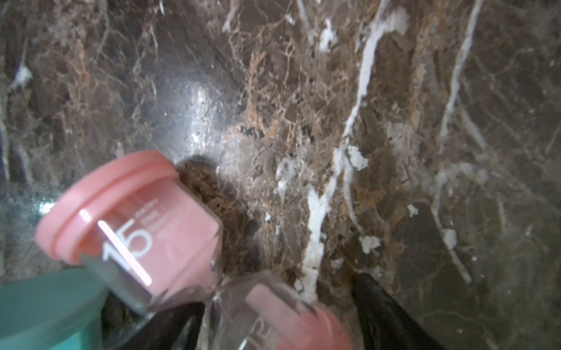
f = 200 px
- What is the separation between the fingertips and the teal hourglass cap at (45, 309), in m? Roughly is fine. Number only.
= 0.09
